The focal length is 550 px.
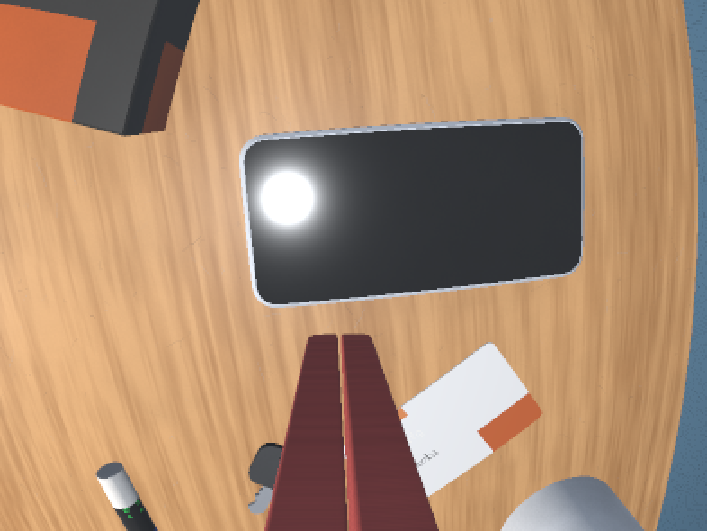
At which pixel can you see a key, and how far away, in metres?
(265, 474), 0.241 metres

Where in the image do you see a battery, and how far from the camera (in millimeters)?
(128, 506), 229 millimeters

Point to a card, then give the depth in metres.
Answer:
(465,416), 0.246 metres

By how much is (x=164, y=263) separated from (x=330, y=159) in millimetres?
79

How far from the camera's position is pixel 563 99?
0.696 ft

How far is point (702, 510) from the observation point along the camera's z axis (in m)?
1.462

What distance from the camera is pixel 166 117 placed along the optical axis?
0.638ft

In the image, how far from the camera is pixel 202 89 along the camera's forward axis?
0.196 meters

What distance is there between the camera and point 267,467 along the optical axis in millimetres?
240

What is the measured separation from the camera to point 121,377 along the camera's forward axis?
224 millimetres

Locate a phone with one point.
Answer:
[412, 207]

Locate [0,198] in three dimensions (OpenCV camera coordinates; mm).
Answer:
(-150, -25, 197)

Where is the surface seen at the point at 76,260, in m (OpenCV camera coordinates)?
(-0.116, 0.000, 0.208)

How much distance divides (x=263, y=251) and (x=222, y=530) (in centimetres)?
15.2

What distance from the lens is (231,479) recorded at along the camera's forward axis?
0.244 metres

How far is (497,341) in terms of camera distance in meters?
0.238

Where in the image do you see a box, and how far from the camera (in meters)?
(42, 27), 0.135 meters
